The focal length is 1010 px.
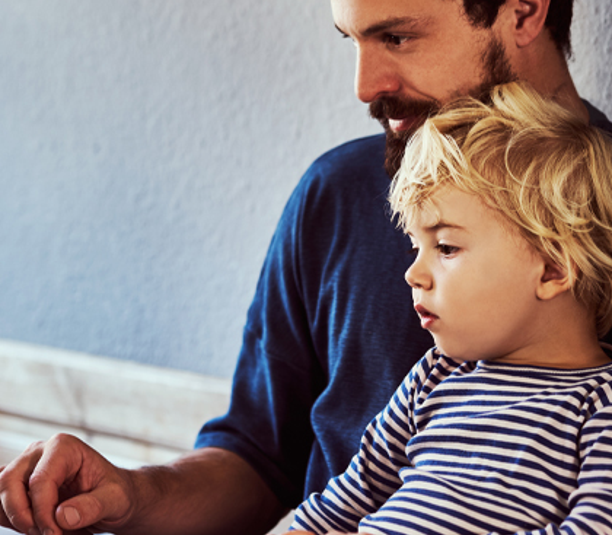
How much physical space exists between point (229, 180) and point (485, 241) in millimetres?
856

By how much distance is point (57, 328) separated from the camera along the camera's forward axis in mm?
2051

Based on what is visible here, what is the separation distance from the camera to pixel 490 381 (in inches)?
39.7

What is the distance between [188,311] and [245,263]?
165 millimetres

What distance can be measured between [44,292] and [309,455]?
2.86 ft

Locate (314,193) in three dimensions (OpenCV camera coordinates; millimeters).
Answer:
(11, -103, 1385)

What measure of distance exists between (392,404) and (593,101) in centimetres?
58

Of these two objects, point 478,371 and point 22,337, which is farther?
point 22,337

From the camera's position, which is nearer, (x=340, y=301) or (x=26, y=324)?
(x=340, y=301)

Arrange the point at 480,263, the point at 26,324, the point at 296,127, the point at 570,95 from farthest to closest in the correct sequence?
the point at 26,324
the point at 296,127
the point at 570,95
the point at 480,263

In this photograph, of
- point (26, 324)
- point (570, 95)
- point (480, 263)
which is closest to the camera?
point (480, 263)

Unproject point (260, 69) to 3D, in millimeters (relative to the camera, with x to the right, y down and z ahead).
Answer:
(-78, -338, 1702)

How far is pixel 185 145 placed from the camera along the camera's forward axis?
5.94ft

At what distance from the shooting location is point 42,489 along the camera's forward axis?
39.5 inches

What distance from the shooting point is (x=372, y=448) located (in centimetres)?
109

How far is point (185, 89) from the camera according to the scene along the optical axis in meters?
1.80

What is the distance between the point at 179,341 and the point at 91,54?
1.90 feet

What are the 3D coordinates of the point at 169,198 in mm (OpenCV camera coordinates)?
(-251, -126, 1845)

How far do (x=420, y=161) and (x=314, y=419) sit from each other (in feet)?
1.44

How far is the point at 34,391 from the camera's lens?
6.47 feet

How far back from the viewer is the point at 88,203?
1.97m

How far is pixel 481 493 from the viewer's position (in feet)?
3.04

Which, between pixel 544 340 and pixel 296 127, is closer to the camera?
pixel 544 340
